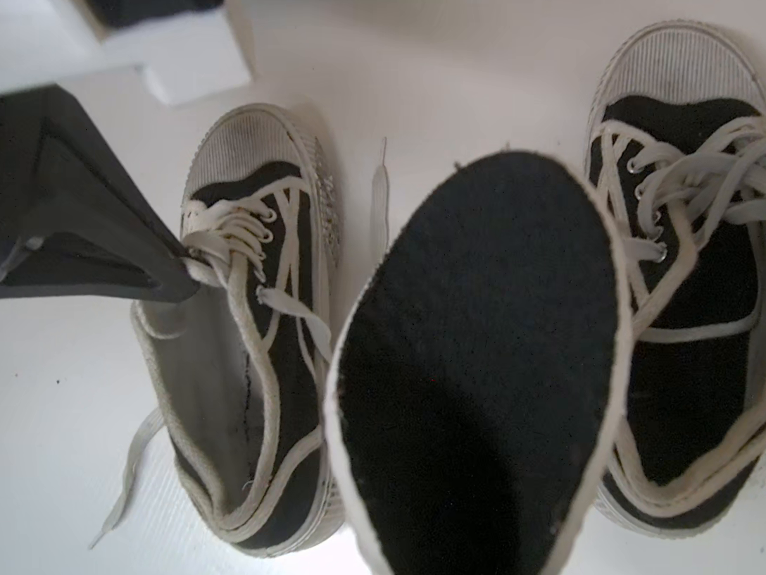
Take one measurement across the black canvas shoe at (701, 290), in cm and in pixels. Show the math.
True size: about 24.4 cm
Edges: (667, 535), (735, 46)
Apparent size = sqrt((735 - 667)^2 + (535 - 46)^2) = 494 px
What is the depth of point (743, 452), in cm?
19.0
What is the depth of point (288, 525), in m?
0.23
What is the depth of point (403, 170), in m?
0.30
